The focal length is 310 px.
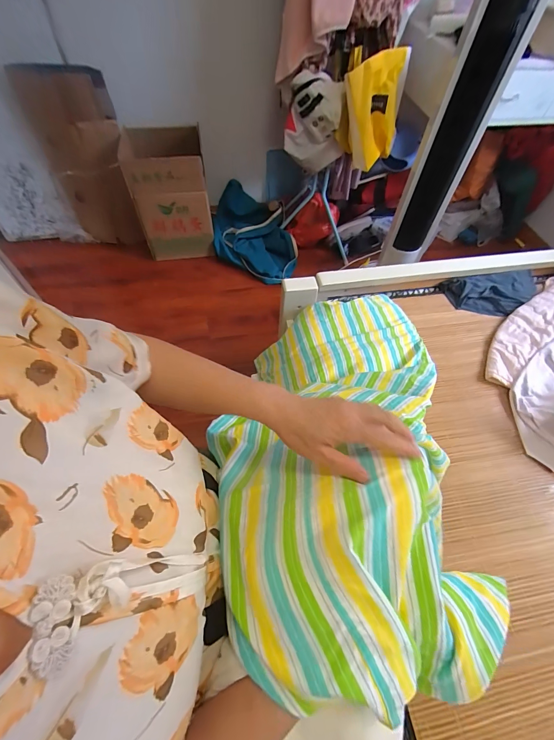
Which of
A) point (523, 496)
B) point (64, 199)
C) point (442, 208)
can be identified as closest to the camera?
point (523, 496)

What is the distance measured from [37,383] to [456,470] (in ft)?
2.488

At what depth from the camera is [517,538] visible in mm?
621

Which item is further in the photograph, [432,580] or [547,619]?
[547,619]

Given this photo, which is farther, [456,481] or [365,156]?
[365,156]

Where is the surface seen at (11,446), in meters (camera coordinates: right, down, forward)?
(-0.161, 0.046, 0.191)

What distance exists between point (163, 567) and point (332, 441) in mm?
190

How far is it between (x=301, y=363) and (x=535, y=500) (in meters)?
0.580

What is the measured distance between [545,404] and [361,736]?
772 millimetres

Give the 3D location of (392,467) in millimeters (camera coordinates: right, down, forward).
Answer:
(117, 99, 319)

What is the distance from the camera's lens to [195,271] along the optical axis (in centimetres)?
168.2

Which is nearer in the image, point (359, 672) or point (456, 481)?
point (359, 672)

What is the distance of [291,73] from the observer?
1.116 meters

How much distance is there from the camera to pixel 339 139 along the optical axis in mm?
1246

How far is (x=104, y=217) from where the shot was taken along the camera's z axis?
5.080 ft

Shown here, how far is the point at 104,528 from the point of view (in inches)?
8.84

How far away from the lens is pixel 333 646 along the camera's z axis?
253mm

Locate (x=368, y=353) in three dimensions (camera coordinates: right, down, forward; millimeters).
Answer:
(220, -39, 762)

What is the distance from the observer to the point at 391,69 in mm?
1104

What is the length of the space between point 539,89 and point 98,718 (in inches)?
72.46

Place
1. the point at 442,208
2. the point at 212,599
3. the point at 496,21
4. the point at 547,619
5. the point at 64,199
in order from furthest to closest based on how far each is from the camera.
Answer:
the point at 64,199 → the point at 442,208 → the point at 496,21 → the point at 547,619 → the point at 212,599

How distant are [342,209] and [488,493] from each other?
58.49 inches

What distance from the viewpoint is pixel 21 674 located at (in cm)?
16.4
